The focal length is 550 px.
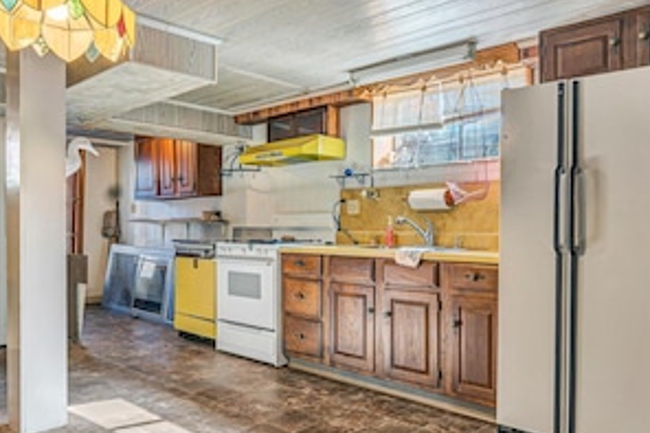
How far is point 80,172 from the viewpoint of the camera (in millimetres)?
8016

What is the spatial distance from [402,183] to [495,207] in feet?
2.84

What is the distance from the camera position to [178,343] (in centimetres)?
531

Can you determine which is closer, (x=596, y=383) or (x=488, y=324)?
(x=596, y=383)

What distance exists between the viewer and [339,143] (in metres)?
4.77

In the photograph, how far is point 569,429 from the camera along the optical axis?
241cm

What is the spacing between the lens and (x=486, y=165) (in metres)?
3.79

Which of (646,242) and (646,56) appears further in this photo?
(646,56)

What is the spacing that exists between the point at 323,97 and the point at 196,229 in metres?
2.66

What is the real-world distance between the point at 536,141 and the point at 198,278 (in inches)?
144

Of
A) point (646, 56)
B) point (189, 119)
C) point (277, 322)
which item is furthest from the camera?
point (189, 119)

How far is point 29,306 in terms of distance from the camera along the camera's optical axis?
311 cm

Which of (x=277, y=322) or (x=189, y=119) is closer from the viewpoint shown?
(x=277, y=322)

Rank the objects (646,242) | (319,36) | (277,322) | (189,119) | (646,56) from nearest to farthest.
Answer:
(646,242) → (646,56) → (319,36) → (277,322) → (189,119)

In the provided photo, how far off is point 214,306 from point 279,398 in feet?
5.84

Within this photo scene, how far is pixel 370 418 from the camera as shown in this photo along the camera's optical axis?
10.3 ft

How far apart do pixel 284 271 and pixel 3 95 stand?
104 inches

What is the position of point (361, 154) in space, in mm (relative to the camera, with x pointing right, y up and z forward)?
(341, 519, 4768)

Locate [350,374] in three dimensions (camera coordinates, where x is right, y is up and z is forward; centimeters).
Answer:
(20, -114, 387)

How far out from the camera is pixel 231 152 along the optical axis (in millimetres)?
6268

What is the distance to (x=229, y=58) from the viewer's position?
421 centimetres

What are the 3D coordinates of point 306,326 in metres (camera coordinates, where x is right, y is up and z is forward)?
(-0.12, -0.84, 4.13)

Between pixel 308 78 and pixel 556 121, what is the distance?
256cm
